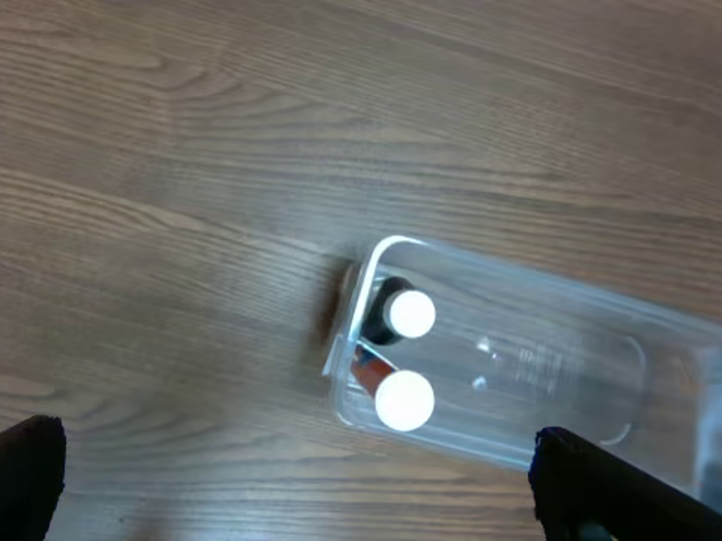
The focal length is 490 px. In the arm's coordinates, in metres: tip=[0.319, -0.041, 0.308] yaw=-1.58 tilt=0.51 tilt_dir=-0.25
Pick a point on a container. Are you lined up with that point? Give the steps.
Container: at (546, 352)
Spot straight below the gripper: (245, 327)
Error right in the picture: about 0.271 m
Error up in the picture: about -0.024 m
Picture right, in the arm's axes = (cos(yaw), sin(yaw)) = (cos(-1.58), sin(-1.58)) = (-0.009, -1.000)
Picture up, in the arm's axes = (-sin(yaw), cos(yaw)) = (1.000, -0.009)
Move = error right * picture right + error up * picture up = 0.271 * (-0.009, -1.000) + (-0.024) * (1.000, -0.009) = (-0.026, -0.271) m
New position = tip + move = (0.319, -0.041) + (-0.026, -0.271) = (0.293, -0.312) m
Length of the move = sqrt((-0.026)^2 + (-0.271)^2) = 0.272 m
Lined up (within 0.02 m)? 0.272 >= 0.02, so no
